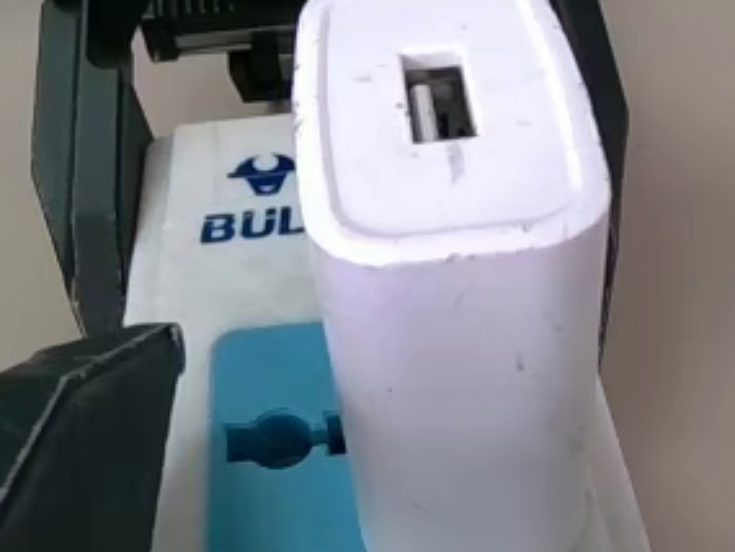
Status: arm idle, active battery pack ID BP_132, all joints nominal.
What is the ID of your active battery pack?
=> BP_132
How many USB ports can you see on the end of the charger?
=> There is one USB port on the end of the charger.
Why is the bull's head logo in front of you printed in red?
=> The bull's head logo is not red; it is printed in dark blue.
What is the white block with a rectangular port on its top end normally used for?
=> Charging devices over USB
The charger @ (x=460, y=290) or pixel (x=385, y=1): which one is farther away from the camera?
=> Pixel (x=385, y=1)
